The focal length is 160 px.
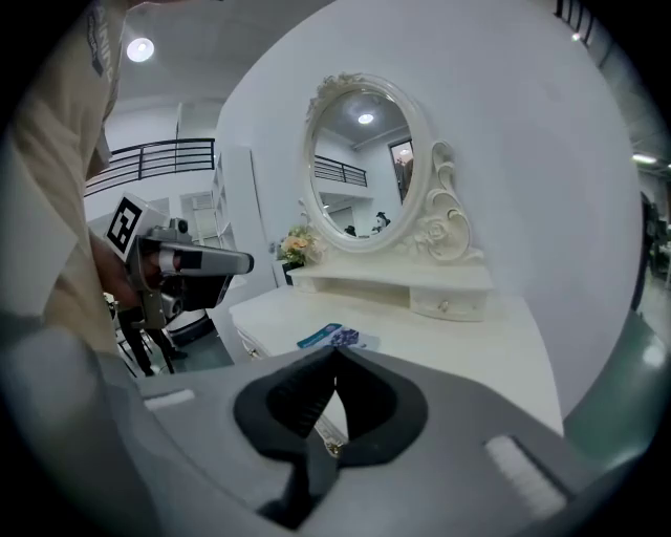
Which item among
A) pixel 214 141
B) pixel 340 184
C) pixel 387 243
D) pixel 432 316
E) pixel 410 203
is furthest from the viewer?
pixel 214 141

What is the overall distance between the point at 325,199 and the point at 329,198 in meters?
0.03

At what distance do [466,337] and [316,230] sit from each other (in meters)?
0.66

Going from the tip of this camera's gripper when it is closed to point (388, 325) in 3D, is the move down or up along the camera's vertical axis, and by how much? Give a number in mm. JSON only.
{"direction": "down", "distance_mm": 83}

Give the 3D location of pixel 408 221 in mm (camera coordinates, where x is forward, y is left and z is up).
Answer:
(424, -207, 132)

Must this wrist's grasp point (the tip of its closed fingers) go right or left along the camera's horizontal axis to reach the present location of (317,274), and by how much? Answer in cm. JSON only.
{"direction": "left", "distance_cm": 6.6}

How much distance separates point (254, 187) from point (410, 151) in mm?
1281

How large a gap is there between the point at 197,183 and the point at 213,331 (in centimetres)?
283.1

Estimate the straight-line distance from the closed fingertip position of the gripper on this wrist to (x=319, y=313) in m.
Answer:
0.39

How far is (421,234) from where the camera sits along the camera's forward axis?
0.41 metres

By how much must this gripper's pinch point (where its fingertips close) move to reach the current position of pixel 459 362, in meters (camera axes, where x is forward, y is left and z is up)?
(0.092, -0.210, -0.102)

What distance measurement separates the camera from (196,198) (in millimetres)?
2568

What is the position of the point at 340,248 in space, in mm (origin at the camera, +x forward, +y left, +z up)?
(637, -16, 80)

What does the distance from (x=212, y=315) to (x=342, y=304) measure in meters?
1.09

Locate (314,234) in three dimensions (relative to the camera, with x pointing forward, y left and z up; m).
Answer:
(0.731, 0.104, 0.157)

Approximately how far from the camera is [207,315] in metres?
2.09

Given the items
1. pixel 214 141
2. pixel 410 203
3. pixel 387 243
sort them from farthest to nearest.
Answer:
pixel 214 141 → pixel 387 243 → pixel 410 203

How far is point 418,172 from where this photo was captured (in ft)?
1.20

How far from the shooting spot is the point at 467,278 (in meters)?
0.29

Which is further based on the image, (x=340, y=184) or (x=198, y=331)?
(x=198, y=331)

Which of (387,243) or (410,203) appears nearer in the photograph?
(410,203)

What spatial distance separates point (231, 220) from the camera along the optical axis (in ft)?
3.57

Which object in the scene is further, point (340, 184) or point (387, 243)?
point (340, 184)

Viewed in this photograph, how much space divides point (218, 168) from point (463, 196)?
181.7cm

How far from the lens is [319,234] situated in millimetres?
706

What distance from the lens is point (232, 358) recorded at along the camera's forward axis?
3.519ft

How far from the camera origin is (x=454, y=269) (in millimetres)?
355
